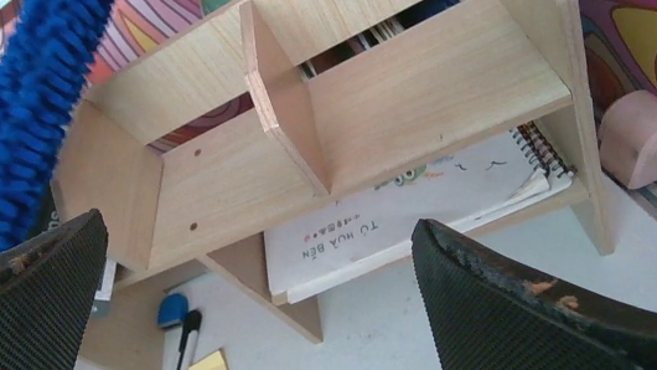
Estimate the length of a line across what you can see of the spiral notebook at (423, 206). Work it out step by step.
Real size ≈ 29.6 cm
Edge pixels: (268, 271), (555, 152)
Apparent size = √((555 − 268)² + (271 − 152)²) = 311 px
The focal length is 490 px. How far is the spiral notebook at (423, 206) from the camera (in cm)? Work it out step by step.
Depth = focal length × real size ÷ apparent size = 490 × 29.6 ÷ 311 = 46.6 cm
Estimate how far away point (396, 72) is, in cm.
42.6
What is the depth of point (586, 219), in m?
0.473
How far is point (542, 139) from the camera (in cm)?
44.4
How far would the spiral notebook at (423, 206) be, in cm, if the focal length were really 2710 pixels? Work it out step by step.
Depth = focal length × real size ÷ apparent size = 2710 × 29.6 ÷ 311 = 257.9 cm
